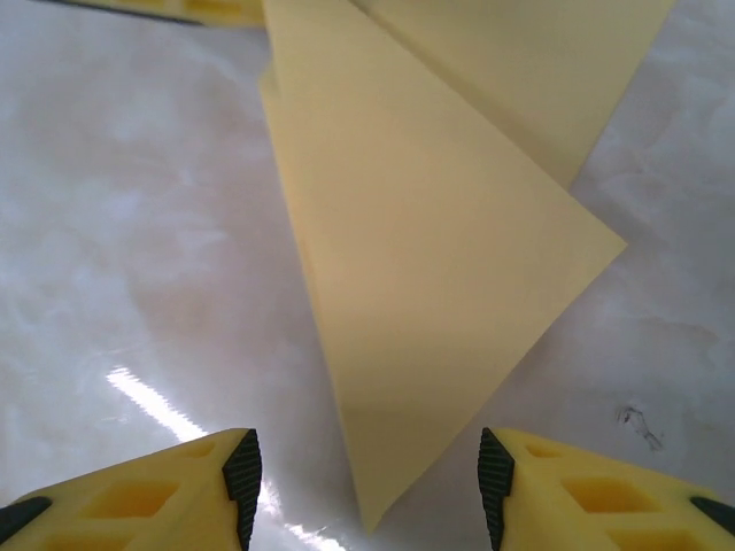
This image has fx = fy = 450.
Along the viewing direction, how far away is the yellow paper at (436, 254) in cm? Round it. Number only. 12
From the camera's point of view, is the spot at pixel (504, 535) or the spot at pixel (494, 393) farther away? spot at pixel (494, 393)
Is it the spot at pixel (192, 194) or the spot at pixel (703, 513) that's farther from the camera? spot at pixel (192, 194)
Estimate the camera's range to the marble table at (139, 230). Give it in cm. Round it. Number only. 14
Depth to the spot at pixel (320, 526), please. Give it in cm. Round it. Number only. 12
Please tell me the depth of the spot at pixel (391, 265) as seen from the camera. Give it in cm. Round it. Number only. 13
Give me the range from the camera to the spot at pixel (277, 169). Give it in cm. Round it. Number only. 14
